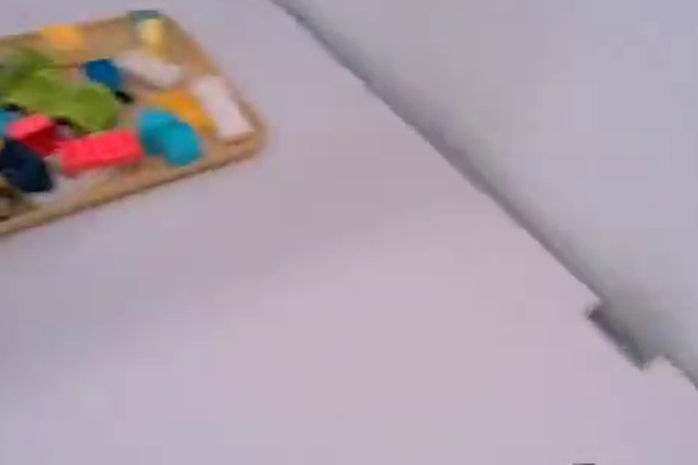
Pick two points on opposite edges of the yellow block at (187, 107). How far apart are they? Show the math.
Physical size ≈ 6.2 cm
Edges: (158, 92), (213, 121)
Size in pixels = √((213 - 158)² + (121 - 92)²) = 62 px
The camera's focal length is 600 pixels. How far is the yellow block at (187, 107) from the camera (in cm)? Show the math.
Depth = focal length × physical size / size in pixels = 600 × 6.2 / 62 = 60.0 cm
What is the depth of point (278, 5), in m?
0.769
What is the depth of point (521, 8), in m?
0.505
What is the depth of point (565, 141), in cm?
52.6
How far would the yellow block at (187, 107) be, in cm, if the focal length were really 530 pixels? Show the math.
Depth = focal length × physical size / size in pixels = 530 × 6.2 / 62 = 53.0 cm
